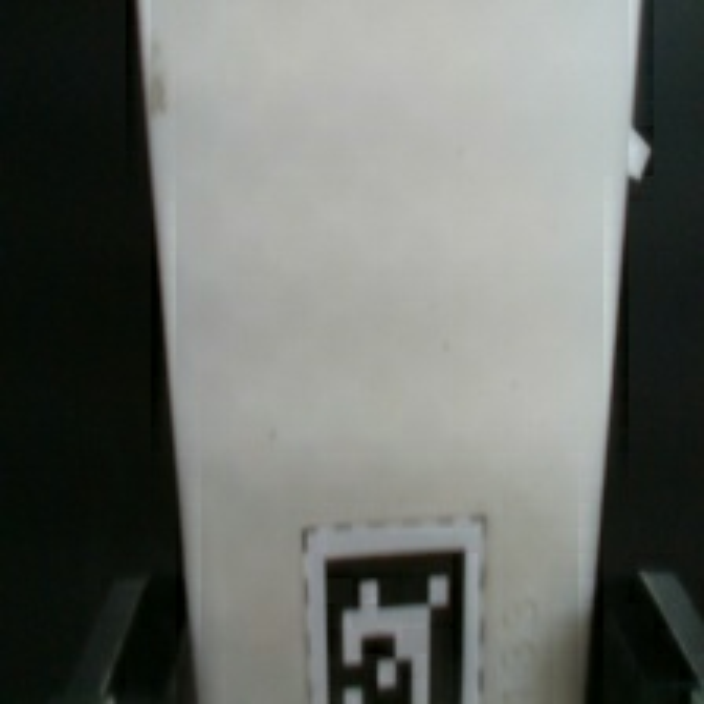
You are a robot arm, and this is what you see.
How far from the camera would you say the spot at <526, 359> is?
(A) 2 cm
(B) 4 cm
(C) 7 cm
C
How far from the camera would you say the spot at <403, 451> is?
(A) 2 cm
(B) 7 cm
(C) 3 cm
B
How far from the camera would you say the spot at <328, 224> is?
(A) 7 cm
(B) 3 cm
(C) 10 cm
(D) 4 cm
A
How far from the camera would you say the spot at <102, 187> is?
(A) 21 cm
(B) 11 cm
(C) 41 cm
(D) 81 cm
A
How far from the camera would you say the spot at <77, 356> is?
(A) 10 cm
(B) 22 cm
B
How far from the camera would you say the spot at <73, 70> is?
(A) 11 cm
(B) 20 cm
B
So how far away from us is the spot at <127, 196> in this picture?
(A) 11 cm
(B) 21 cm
B
